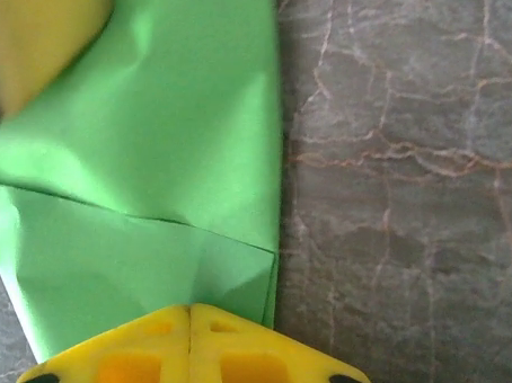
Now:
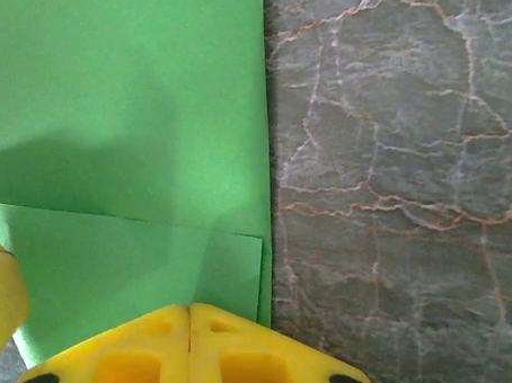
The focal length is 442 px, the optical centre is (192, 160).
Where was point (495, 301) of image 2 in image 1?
[508, 244]
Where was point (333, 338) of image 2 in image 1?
[343, 288]
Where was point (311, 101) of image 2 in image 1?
[322, 51]
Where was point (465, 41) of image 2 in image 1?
out of view
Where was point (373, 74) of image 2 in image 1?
[386, 21]
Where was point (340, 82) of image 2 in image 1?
[351, 31]
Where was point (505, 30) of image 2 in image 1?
out of view
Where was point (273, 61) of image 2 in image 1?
[283, 12]
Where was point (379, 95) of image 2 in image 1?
[392, 42]
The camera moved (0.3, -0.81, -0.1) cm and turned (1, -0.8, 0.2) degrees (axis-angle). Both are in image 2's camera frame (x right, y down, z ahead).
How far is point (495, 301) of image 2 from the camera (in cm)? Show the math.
Same point in image 1: (508, 244)
Lens distortion: small
Corrected for the turn = (508, 244) rotated by (-1, 0.8, -0.2) degrees = (519, 252)
Shift in y = 252 - 301 = -49 px
Pixels from centre = 252 - 160 = 92 px
Depth = (focal length × move down - pixels from centre × move ahead) / shift = (442 × (-0.81) - 92 × (-0.1)) / (-49) = (-358.02 - (-9.2)) / (-49) = -348.82 / (-49) = 7.1 cm
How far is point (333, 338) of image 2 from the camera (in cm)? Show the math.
Same point in image 1: (343, 288)
Lens distortion: small
Corrected for the turn = (343, 288) rotated by (-1, 0.8, -0.2) degrees = (351, 297)
Shift in y = 297 - 338 = -41 px
Pixels from centre = 297 - 160 = 137 px
Depth = (focal length × move down - pixels from centre × move ahead) / shift = (442 × (-0.81) - 137 × (-0.1)) / (-41) = (-358.02 - (-13.7)) / (-41) = -344.32 / (-41) = 8.4 cm
